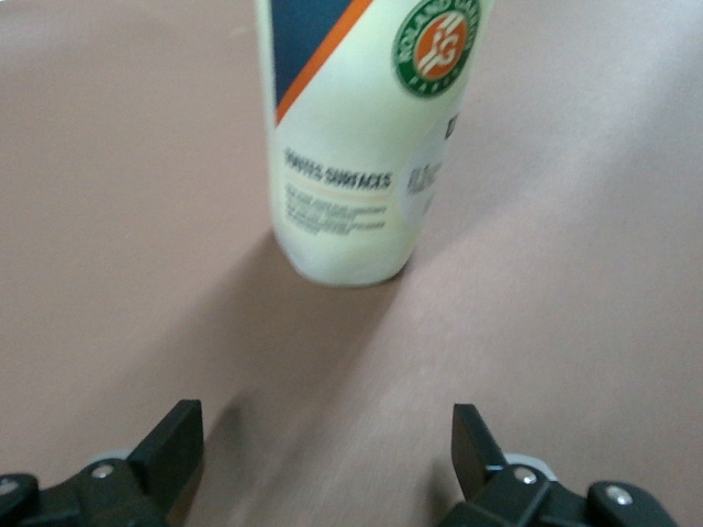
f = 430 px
Input: How far is the surface at <288, 511> from where the picture was taken? In mm, please. No need to be exact.
Output: 142
Input: Depth of the surface at <200, 271> minus depth of the surface at <18, 485>? In mm, please. No need to be exact.
Output: 101
Input: Give me the depth of the surface at <591, 225>. In mm, please. No need to be exact.
Output: 238
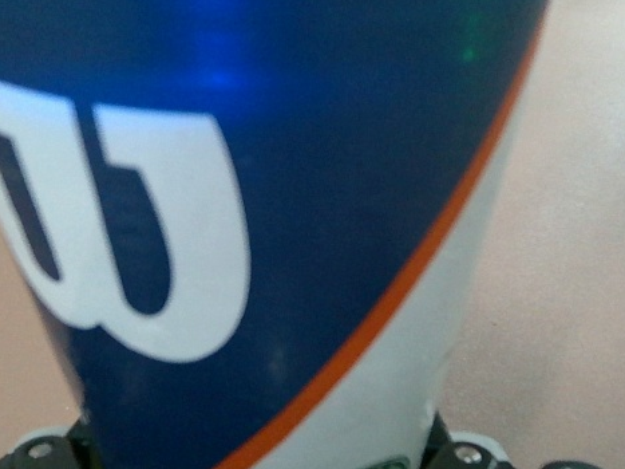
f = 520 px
Input: How far is the surface at <256, 429> from where the picture was taken? In mm, please. No need to be exact.
Output: 71
Input: Give me the depth of the surface at <621, 278>. In mm, please. No need to be exact.
Output: 299
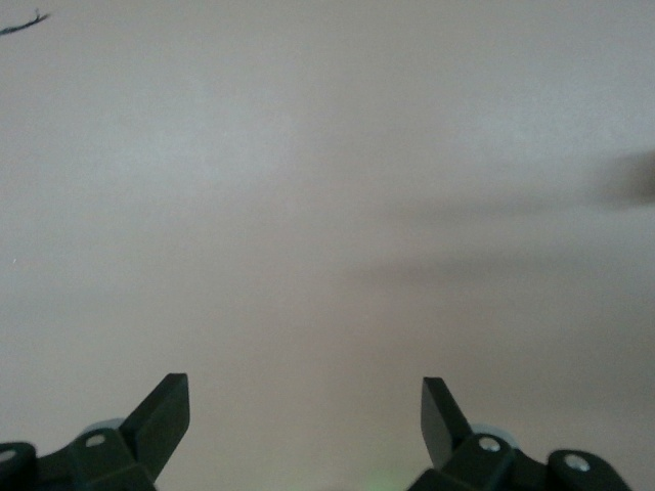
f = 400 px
Input: How far is the surface at <339, 429> from where the picture was taken? In mm, please. No need to be exact.
Output: 663
Input: Give me the depth of the surface at <287, 47>. In mm, please. No need to be exact.
Output: 557
